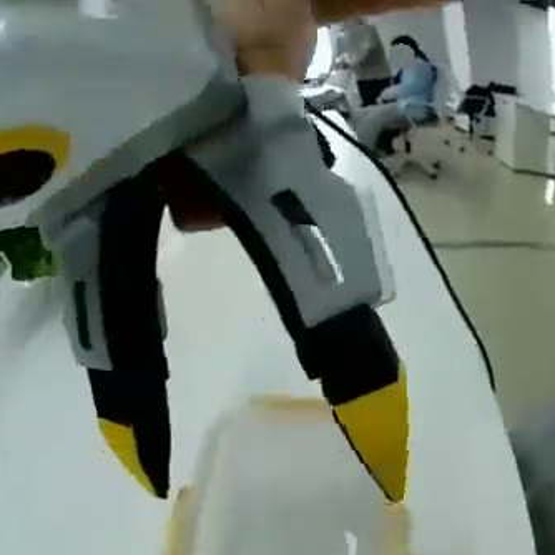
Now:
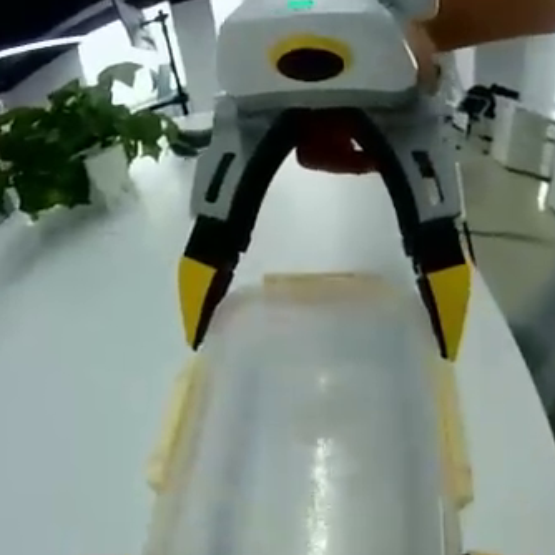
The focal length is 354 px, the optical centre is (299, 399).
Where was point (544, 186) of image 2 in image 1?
[551, 185]
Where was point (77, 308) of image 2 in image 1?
[69, 413]
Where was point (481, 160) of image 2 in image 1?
[485, 162]
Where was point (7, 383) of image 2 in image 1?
[14, 491]
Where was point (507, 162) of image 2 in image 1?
[512, 162]
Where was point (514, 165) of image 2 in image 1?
[519, 165]
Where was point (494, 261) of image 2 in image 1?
[505, 273]
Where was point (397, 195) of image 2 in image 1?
moved
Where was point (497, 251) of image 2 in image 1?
[508, 264]
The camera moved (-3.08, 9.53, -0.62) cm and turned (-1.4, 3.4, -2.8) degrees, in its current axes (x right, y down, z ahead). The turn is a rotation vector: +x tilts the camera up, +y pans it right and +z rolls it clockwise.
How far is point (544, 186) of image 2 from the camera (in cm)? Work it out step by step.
In image 1: (551, 185)
Lens distortion: too large to triangulate
Estimated depth: about 224.9 cm
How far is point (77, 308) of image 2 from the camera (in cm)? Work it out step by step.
In image 1: (69, 413)
Lens distortion: too large to triangulate
Estimated depth: about 32.6 cm
